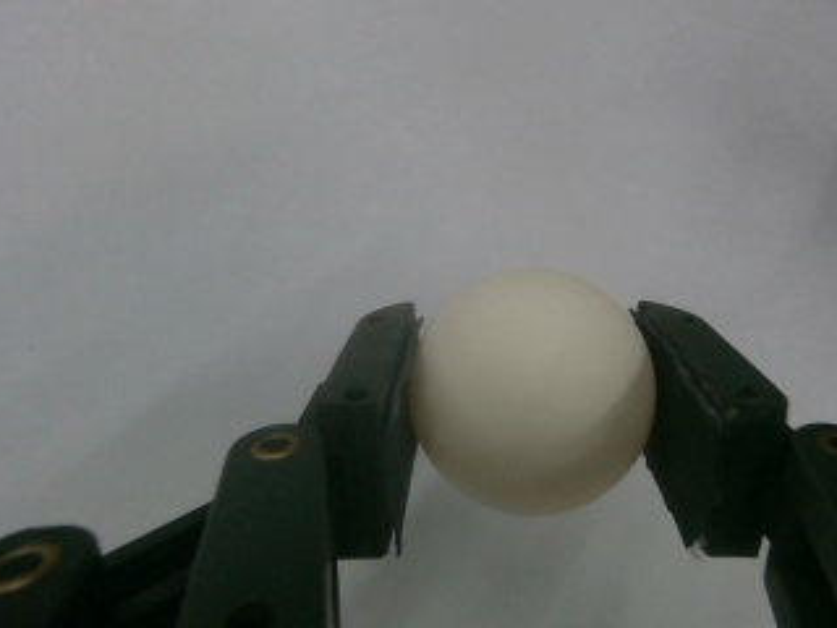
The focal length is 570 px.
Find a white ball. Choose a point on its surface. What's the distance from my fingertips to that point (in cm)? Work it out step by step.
Where the fingertips would meet: pixel (519, 352), depth ≈ 11.4 cm
White ball: pixel (534, 378), depth ≈ 7.0 cm
Forward = object depth - fingertip depth = 7.0 - 11.4 = -4.4 cm
Right of the fingertips ≈ -0.2 cm
Down from the fingertips ≈ 0.0 cm
Total distance = √(forward² + right² + down²) = √((-4.4)² + (-0.2)² + 0.0²) = 4.4 cm
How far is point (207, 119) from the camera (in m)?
0.184
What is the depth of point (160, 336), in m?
0.146
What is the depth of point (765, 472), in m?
0.063
